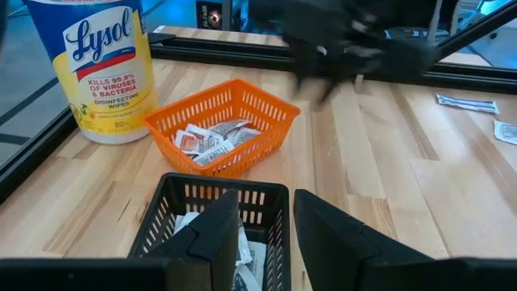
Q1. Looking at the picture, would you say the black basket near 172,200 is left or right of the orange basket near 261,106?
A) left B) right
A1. A

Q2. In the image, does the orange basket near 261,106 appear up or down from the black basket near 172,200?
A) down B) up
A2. B

